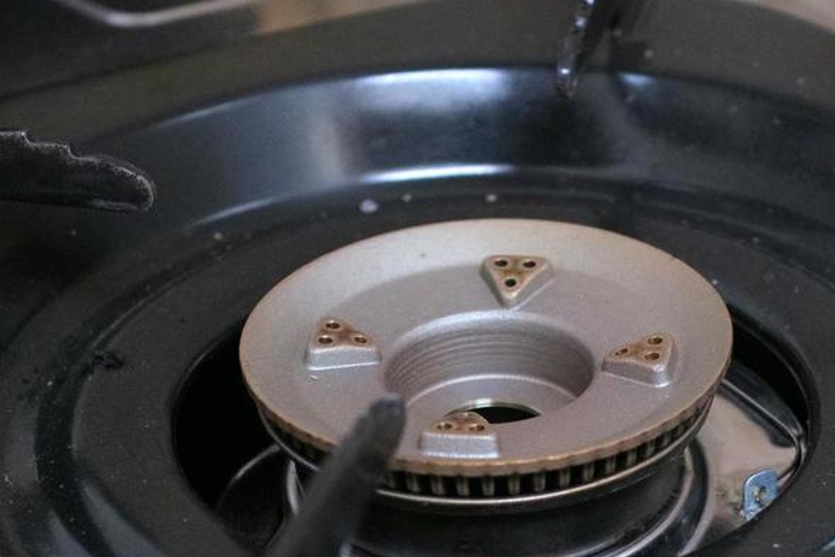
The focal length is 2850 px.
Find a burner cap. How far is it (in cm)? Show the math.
Pixel: (495, 355)
Edges: (241, 355), (729, 357)
Apparent span = sqrt((729 - 241)**2 + (357 - 355)**2) = 488 px
Physical span ~ 9.8 cm
Distance = focal length * physical span / apparent span = 2850 * 9.8 / 488 = 57.2 cm
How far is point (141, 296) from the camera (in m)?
0.590
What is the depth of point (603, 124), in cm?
63.6
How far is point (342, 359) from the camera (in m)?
0.554
